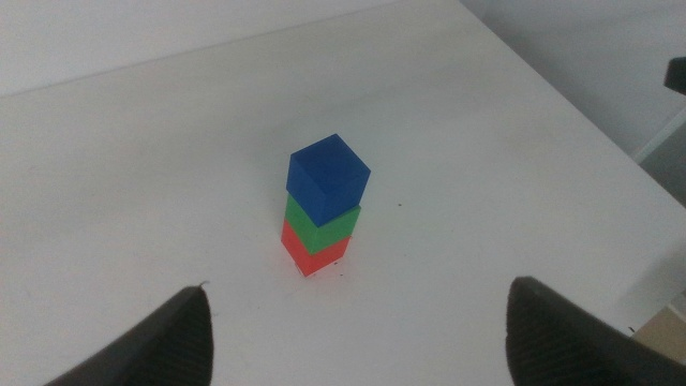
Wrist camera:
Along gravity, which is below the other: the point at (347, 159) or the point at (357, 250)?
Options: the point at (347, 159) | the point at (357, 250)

the point at (357, 250)

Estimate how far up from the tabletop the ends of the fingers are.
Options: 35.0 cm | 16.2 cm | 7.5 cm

35.0 cm

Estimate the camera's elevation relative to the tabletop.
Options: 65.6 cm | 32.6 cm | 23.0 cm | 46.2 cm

46.2 cm

